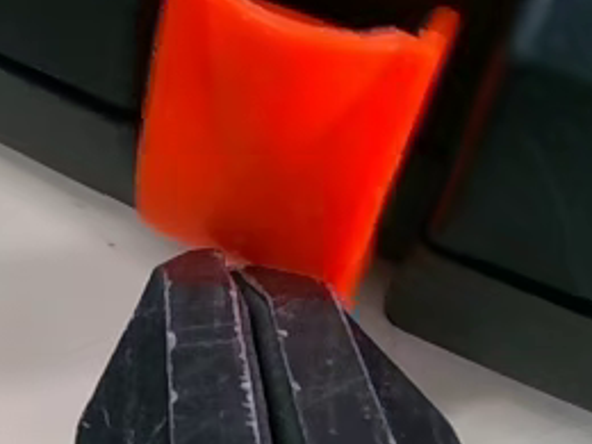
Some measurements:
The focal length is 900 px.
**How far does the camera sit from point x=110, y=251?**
13.3 cm

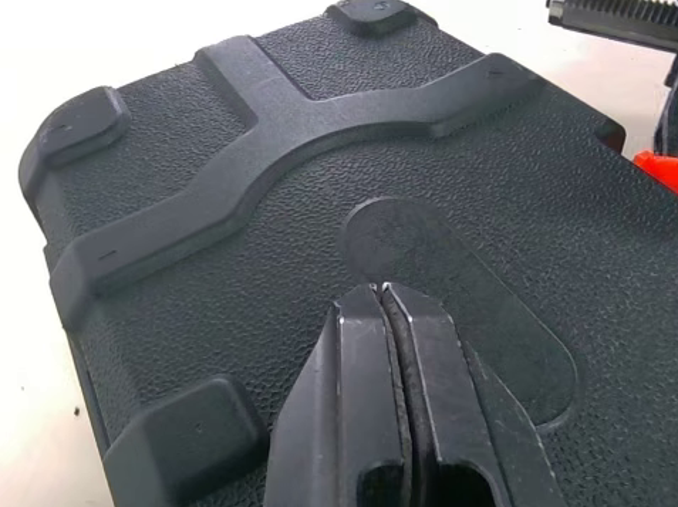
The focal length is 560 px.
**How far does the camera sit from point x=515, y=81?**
16.1 cm

